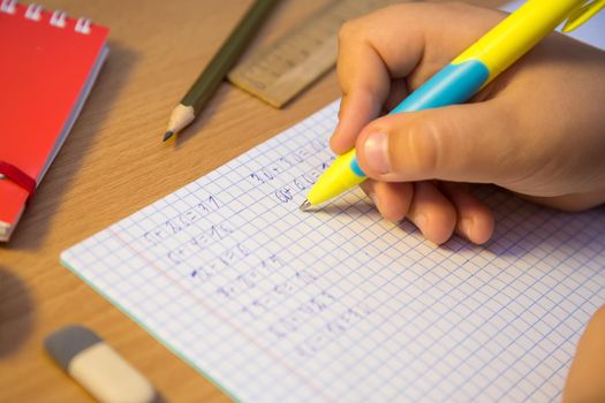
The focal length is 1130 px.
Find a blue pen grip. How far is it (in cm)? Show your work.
Position in the image: (441, 91)
Opposite edges: (350, 161), (482, 63)
Span in pixels = sqrt((482 - 350)^2 + (161 - 63)^2) = 164 px
Physical span: about 4.3 cm
Distance = focal length * physical span / span in pixels = 1130 * 4.3 / 164 = 29.6 cm
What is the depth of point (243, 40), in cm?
37.1
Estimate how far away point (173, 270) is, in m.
0.287
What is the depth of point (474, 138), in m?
0.286
